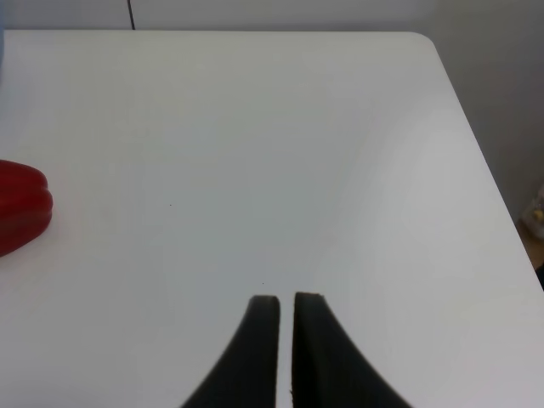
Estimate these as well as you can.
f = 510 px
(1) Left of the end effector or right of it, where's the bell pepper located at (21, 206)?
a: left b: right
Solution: a
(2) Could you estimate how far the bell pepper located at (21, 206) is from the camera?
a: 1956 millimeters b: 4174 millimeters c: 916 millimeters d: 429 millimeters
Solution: d
